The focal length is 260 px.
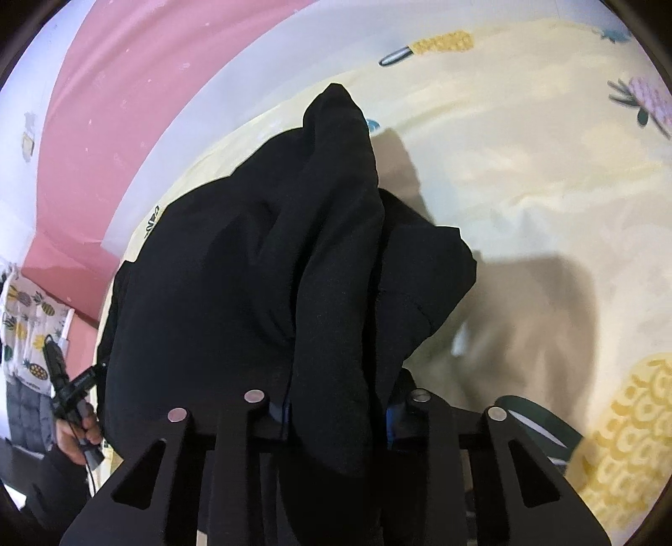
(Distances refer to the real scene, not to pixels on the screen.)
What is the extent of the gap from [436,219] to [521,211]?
0.065 meters

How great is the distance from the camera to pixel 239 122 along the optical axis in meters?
0.464

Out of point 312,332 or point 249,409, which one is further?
point 312,332

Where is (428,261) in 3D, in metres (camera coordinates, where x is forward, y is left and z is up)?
(0.114, -0.044, 0.010)

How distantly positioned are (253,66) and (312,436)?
567mm

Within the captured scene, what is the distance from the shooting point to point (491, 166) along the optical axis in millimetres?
162

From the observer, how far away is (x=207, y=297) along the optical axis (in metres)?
0.166

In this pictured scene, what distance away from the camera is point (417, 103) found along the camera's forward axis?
0.773 feet

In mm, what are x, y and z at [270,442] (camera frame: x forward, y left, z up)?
(67, 19, -49)

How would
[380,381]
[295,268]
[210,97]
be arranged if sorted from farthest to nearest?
[210,97], [295,268], [380,381]

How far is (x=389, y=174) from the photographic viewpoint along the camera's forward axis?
215mm

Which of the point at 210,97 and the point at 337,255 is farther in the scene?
the point at 210,97

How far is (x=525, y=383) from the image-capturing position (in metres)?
0.098

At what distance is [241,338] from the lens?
155 mm

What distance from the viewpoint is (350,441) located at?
70mm

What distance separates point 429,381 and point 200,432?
117mm

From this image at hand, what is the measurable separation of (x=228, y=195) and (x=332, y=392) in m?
0.211

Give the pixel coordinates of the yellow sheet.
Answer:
(546, 167)
